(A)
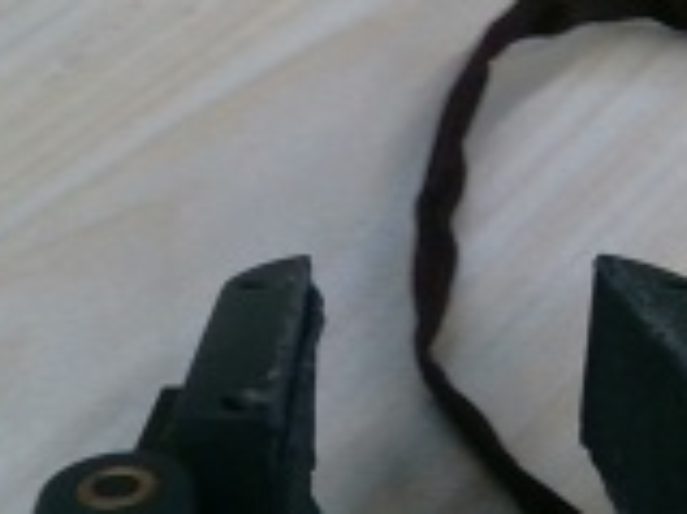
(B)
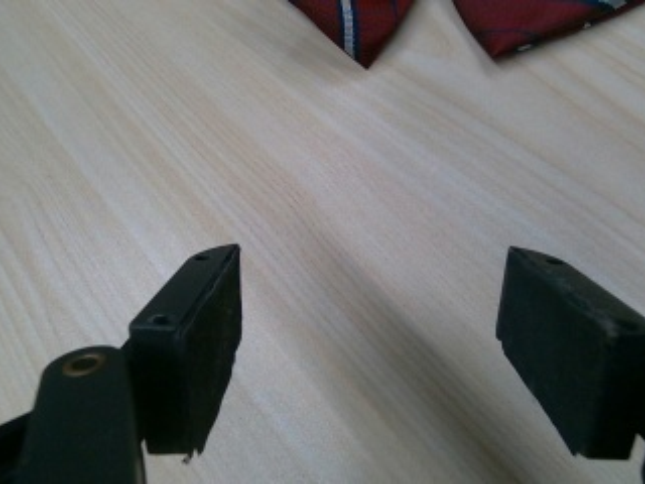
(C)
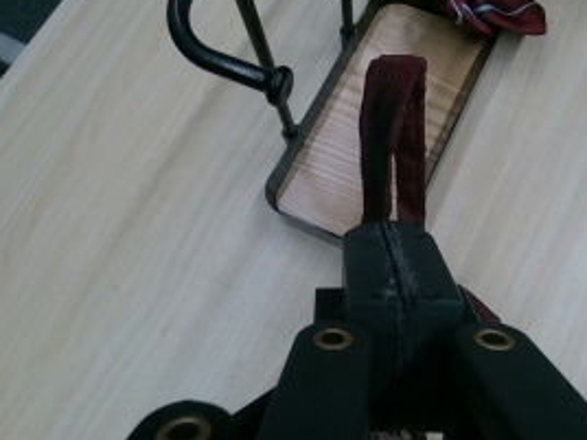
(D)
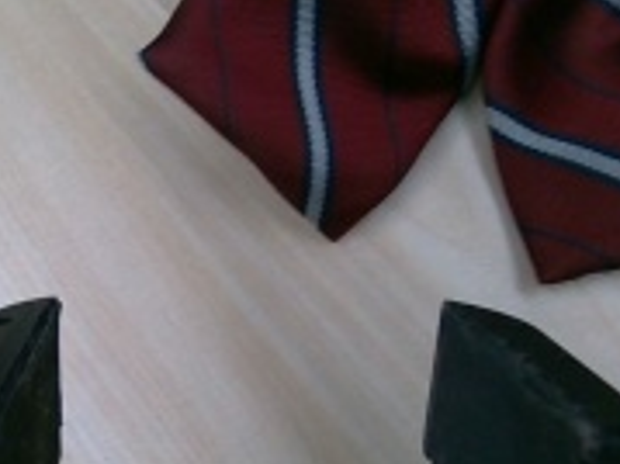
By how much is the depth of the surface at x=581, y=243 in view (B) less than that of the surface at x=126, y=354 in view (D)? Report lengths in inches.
1.6
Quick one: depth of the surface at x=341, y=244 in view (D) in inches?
7.1
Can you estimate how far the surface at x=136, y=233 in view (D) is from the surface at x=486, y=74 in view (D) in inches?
3.4
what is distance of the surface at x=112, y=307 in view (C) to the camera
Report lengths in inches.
13.7
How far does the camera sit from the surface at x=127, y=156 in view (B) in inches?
6.9
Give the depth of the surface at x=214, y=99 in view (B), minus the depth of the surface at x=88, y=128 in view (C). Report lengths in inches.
-9.0
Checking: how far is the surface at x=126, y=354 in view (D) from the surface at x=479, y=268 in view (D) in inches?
3.3
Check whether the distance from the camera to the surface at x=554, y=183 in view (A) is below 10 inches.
yes
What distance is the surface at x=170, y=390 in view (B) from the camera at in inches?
2.7
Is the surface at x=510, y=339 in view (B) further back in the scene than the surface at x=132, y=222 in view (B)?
no
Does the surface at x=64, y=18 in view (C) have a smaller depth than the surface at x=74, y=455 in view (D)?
no
